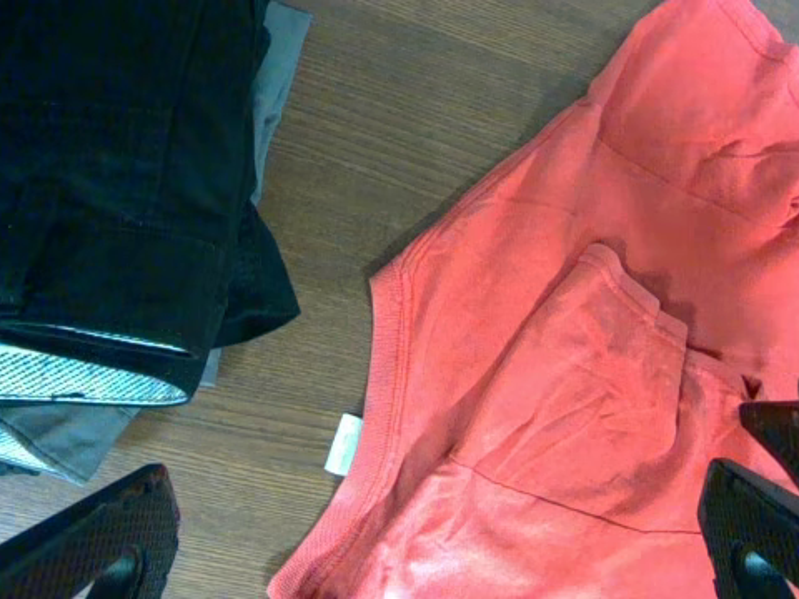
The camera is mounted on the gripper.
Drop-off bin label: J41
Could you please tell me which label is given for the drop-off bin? The drop-off bin label is J41.
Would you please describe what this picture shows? The picture shows a rumpled coral-red garment with a small white tag beside a pile of folded dark and grey fabric on a brown wood-grain surface, with black gripper parts at the edges.
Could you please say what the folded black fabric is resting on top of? The folded black fabric is resting on top of a grey piece of fabric.
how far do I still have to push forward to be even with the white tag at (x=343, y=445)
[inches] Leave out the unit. 6.8
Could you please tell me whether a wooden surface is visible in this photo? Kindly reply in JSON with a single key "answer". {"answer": "yes"}
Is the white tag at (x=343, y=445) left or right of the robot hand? left
